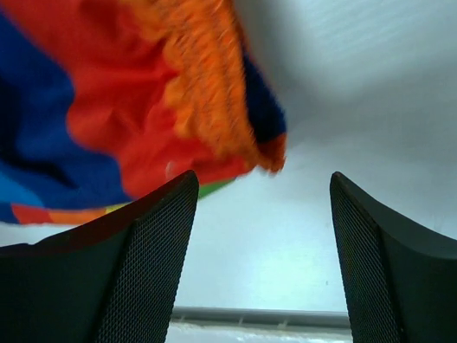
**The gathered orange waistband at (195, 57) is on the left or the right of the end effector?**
left

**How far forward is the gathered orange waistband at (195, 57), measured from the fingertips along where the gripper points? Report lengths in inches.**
1.3 in

